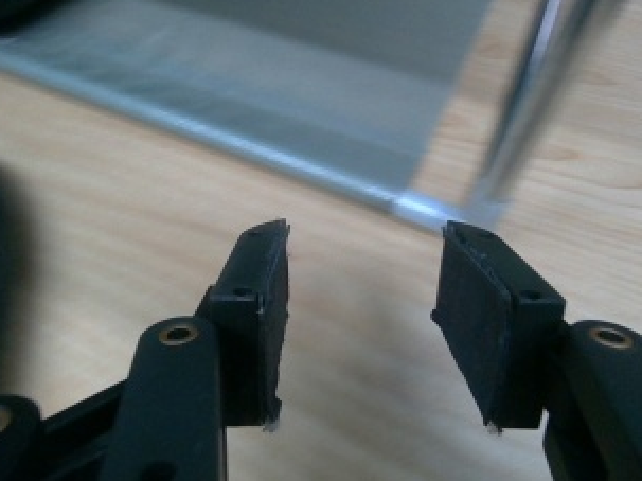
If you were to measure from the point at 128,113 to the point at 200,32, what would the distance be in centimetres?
6.5

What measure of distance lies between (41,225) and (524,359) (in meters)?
0.169

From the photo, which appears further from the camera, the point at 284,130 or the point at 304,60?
the point at 304,60

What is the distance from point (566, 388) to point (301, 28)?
220 millimetres

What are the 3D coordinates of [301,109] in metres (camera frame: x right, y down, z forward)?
(-0.008, -0.058, 0.204)

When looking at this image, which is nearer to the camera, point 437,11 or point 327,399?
point 327,399

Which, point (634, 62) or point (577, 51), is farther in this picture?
point (634, 62)

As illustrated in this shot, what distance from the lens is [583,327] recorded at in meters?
0.070

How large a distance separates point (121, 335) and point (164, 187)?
0.062 metres

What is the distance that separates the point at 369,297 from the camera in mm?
157

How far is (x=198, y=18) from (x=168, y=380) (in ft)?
0.758

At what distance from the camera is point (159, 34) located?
0.233 meters

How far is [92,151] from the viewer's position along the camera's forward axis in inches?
7.52

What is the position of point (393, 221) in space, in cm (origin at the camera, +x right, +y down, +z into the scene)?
(2.7, -0.7, 17.4)

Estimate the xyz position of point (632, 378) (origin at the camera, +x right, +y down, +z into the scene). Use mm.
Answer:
(40, 18, 59)

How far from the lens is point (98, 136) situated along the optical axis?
196mm

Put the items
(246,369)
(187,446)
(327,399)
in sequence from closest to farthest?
(187,446), (246,369), (327,399)

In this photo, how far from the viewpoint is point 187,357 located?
0.064 metres

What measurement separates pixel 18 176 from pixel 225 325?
0.157 meters

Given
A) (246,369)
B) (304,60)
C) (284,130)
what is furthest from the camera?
(304,60)

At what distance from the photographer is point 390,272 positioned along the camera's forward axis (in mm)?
162

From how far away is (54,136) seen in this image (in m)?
0.195

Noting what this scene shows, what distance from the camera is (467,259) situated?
0.089 meters
